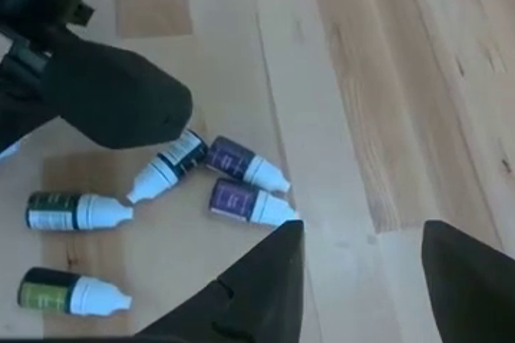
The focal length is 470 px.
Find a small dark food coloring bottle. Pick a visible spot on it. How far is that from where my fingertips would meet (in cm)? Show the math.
Where the fingertips would meet: pixel (365, 238), depth ≈ 10.9 cm
Small dark food coloring bottle: pixel (55, 292), depth ≈ 21.3 cm
Forward = object depth - fingertip depth = 21.3 - 10.9 = 10.4 cm
Right of the fingertips ≈ -13.2 cm
Down from the fingertips ≈ 4.2 cm
Distance = √(forward² + right² + down²) = √(10.4² + (-13.2)² + 4.2²) = 17.3 cm
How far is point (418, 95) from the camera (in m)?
0.317
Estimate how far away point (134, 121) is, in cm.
18.1
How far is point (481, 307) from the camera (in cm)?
7.6
